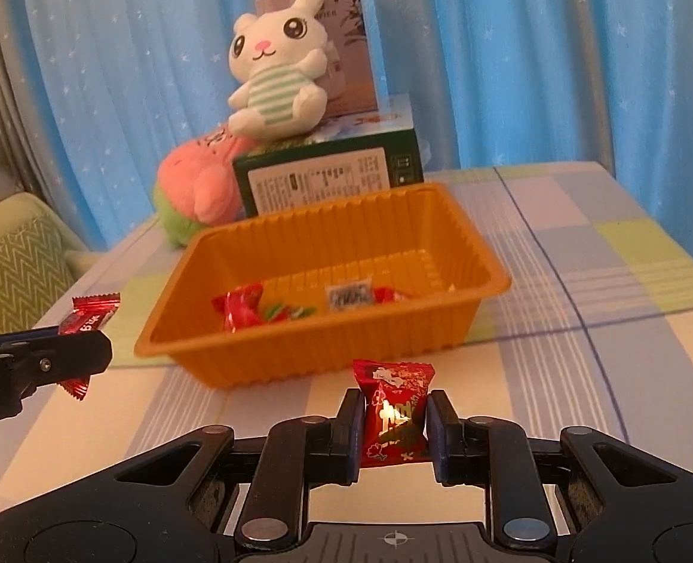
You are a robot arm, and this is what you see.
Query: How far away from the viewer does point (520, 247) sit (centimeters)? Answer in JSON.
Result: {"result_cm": 44.6}
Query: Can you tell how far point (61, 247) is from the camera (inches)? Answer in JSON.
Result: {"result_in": 48.2}
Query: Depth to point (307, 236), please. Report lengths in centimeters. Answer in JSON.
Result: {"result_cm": 47.4}
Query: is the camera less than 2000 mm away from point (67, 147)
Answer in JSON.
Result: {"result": true}
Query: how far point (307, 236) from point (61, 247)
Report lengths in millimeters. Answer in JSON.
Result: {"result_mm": 1157}
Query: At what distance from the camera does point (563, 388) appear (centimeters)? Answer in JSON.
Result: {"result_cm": 28.3}
